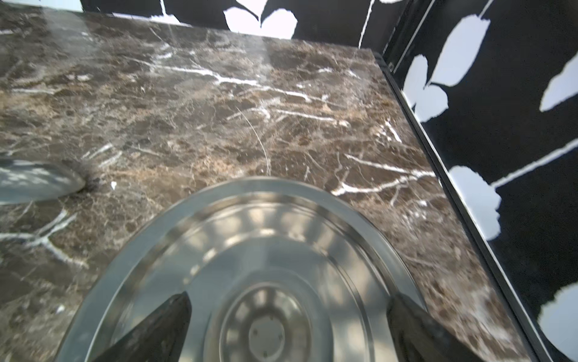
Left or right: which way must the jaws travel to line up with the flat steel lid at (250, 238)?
Left.

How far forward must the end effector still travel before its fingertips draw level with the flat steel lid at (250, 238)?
0.074 m.

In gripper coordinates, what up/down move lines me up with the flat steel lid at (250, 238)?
0.028 m down.

